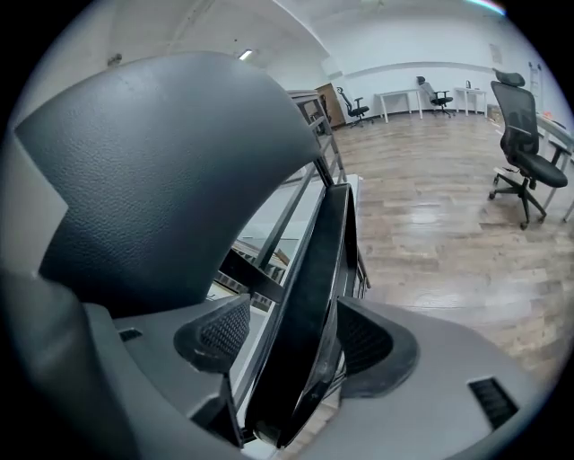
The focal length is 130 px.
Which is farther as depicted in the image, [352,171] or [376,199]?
[352,171]

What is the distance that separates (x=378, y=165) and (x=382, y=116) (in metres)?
3.14

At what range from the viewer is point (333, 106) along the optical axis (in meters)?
3.07

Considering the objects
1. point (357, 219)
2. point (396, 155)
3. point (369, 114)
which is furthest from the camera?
point (369, 114)

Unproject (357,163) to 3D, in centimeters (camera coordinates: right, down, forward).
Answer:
(90.6, -89.0, 164.8)

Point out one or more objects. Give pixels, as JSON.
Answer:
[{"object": "padded backrest", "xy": [161, 170]}, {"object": "office chair", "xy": [528, 152]}, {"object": "seat panel", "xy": [315, 287]}]

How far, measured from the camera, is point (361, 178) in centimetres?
139.7

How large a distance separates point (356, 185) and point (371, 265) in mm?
826

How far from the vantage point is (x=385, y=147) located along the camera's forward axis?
1.63 m

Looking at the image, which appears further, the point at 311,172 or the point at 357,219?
the point at 357,219

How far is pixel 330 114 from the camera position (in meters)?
3.29

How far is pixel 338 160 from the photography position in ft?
3.72

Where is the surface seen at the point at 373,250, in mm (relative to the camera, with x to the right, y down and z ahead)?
(563, 143, 841)

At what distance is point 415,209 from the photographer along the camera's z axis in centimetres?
85.0

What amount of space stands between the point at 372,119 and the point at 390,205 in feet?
12.59

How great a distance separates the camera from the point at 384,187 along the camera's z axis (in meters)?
1.16

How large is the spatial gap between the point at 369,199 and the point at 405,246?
56.6 centimetres

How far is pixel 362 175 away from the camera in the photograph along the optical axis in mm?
1431
